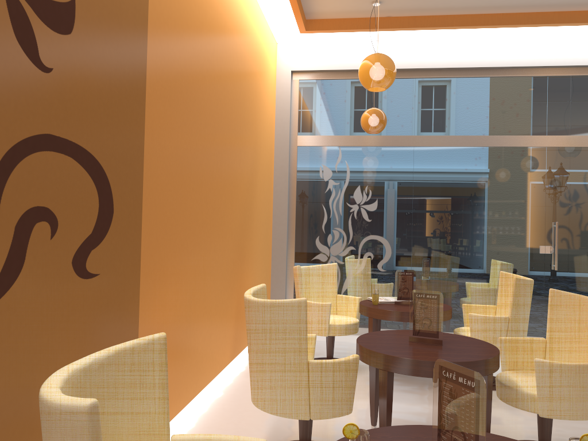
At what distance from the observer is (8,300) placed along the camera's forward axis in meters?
1.79

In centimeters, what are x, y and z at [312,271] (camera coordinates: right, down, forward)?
(20, 55, 554)

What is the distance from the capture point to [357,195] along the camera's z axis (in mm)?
6756

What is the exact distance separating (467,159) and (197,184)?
13.4 ft

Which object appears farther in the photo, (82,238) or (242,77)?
(242,77)

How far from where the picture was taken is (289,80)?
269 inches

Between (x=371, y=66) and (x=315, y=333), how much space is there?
2544 millimetres

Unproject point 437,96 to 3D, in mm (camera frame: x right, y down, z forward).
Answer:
(1867, -1612, 6634)

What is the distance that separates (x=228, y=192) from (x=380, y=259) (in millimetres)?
2823

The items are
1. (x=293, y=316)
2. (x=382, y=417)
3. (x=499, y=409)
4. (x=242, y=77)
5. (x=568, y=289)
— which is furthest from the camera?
(x=568, y=289)

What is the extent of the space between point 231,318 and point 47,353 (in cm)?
286

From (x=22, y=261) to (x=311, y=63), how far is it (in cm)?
555

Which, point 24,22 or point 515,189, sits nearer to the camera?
point 24,22

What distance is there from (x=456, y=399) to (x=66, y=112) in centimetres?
182

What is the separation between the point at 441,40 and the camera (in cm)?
655

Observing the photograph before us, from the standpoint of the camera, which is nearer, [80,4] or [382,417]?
[80,4]

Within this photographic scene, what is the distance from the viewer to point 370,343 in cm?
318

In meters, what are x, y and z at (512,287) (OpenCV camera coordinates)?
(1.88, 0.58, 4.39)

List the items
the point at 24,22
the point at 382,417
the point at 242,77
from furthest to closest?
the point at 242,77 → the point at 382,417 → the point at 24,22

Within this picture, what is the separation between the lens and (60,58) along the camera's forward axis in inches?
80.9

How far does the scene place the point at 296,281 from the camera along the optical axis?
512 centimetres

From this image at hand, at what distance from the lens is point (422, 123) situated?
21.8 ft

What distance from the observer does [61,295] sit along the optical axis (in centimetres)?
210
